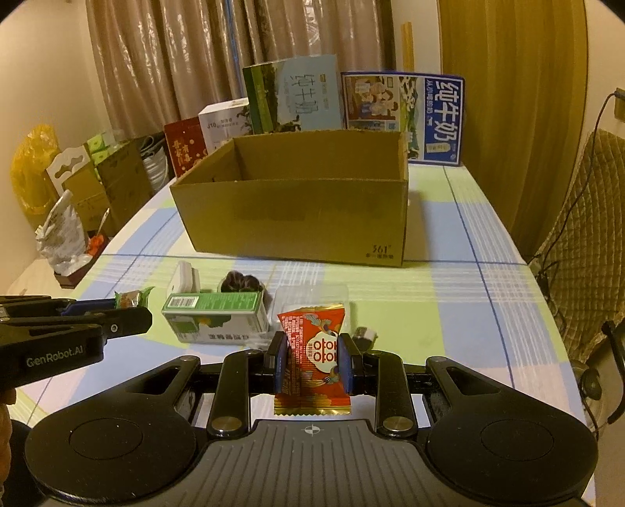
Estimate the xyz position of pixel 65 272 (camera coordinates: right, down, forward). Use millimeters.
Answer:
(-1003, 11, 876)

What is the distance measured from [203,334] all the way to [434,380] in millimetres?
289

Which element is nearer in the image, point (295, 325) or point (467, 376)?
point (467, 376)

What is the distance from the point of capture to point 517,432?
45 millimetres

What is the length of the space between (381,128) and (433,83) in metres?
0.168

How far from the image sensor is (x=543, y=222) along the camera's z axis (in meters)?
0.770

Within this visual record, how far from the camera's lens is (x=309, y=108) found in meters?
0.569

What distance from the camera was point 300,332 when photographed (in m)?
0.144

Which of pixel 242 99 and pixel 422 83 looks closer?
pixel 422 83

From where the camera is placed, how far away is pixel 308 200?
0.348 metres

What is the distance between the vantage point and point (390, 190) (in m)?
0.313

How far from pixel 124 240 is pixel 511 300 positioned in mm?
713

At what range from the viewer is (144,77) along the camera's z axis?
4.189 feet

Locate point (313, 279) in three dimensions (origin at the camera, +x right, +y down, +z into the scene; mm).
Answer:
(2, 13, 395)

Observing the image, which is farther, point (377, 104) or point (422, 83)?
point (377, 104)

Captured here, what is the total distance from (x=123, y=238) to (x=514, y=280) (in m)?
0.737

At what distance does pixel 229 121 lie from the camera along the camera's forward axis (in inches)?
23.74

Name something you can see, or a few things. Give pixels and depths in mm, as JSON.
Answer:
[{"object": "checked tablecloth", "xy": [430, 304], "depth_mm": 334}, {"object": "green carton", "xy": [219, 318], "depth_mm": 294}, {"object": "black lighter", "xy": [363, 334], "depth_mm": 306}, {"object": "red candy packet", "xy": [313, 343], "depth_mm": 140}]
